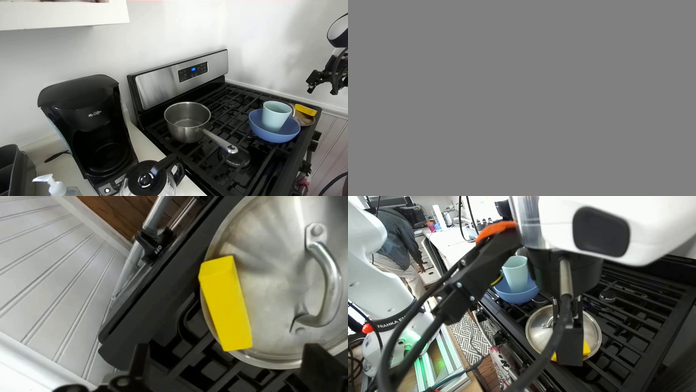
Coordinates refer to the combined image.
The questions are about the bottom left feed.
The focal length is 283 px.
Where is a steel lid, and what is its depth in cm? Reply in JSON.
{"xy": [272, 283], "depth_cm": 25.6}
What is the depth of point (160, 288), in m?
0.264
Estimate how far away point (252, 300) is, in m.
0.264
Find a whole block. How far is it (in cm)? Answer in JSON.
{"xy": [226, 304], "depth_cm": 23.0}
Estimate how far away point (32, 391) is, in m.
0.321
